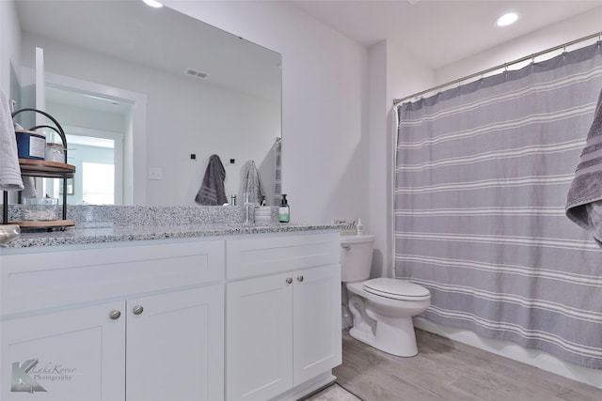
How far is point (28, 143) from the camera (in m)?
1.039
